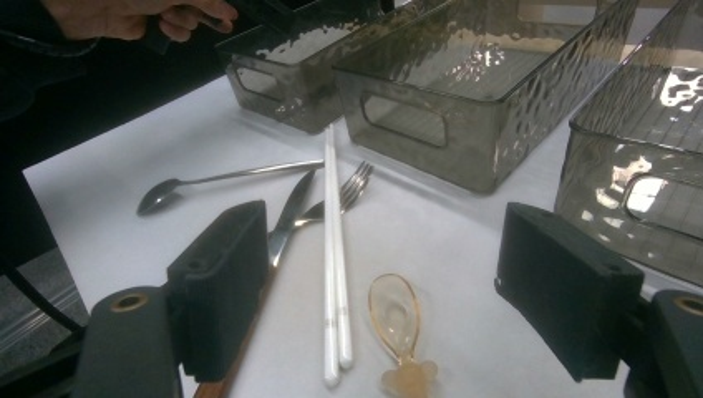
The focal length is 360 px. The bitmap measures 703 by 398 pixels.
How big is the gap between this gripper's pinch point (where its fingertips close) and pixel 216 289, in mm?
58

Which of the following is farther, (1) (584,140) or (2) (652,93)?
(2) (652,93)

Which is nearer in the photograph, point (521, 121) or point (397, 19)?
point (521, 121)

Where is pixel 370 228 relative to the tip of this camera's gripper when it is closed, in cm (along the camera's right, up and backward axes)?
(0.5, -1.4, -15.1)

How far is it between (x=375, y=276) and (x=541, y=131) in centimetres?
17.9

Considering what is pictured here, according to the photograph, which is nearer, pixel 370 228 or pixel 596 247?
pixel 596 247

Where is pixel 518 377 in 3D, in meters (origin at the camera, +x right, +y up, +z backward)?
(0.080, -0.085, -0.171)

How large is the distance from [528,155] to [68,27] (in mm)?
378

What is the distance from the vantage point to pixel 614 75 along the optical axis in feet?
0.697

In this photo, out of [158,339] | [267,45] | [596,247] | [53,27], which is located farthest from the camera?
[267,45]

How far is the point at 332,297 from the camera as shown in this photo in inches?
8.75

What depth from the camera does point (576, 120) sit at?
189 millimetres

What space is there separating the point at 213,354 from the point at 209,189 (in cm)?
29.2

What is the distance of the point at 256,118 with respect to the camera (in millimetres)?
431

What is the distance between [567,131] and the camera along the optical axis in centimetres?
30.4

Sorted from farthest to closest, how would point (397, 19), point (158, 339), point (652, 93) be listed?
point (397, 19) > point (652, 93) > point (158, 339)

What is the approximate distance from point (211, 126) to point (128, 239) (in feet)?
0.591

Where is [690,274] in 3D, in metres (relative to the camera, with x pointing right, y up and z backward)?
(0.173, -0.038, -0.183)

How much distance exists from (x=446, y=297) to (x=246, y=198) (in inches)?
7.57

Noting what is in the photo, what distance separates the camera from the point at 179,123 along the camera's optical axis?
0.460 meters

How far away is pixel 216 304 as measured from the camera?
6.7 centimetres

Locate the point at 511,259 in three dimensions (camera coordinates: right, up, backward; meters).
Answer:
(0.042, -0.016, -0.094)

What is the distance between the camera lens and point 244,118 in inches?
17.20

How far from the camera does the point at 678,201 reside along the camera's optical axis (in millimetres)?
222

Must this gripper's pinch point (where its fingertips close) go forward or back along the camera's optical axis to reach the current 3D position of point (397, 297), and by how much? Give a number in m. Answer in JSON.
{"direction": "forward", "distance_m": 0.104}

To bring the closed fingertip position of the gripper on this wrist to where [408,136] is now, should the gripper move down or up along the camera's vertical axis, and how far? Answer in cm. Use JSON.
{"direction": "up", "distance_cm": 5.6}

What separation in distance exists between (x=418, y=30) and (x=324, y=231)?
23.3 cm
